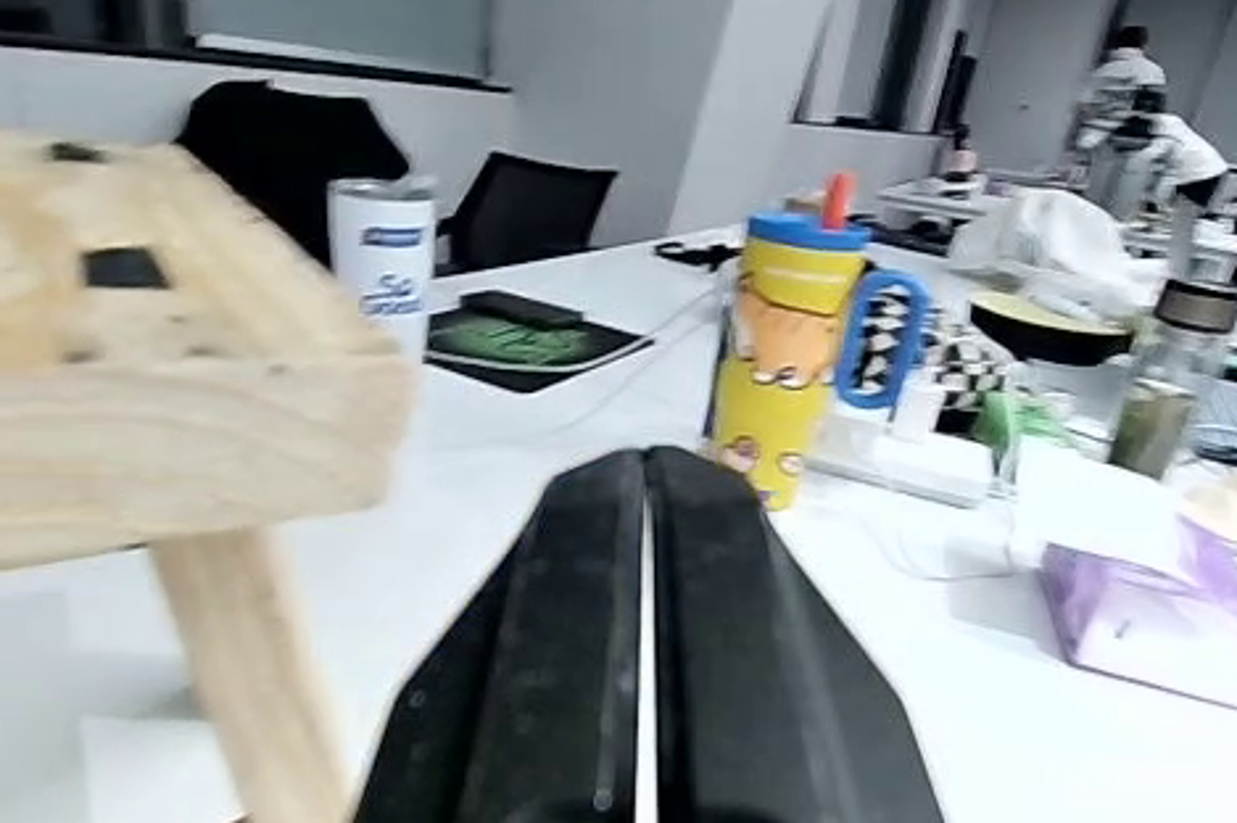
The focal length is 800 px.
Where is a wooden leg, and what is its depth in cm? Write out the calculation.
Location: (238, 629)
Endpoints: (221, 745), (326, 709)
Size in pixels = sqrt((326 - 221)^2 + (745 - 709)^2) = 111 px
Actual size: about 2.1 cm
Depth = focal length * actual size / size in pixels = 800 * 2.1 / 111 = 15.1 cm
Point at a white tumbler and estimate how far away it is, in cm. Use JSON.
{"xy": [381, 220], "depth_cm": 67.7}
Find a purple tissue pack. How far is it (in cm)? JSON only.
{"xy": [1188, 631], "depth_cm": 44.1}
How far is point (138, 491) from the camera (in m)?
0.106
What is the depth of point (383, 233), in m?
0.682
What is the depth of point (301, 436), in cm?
11.2
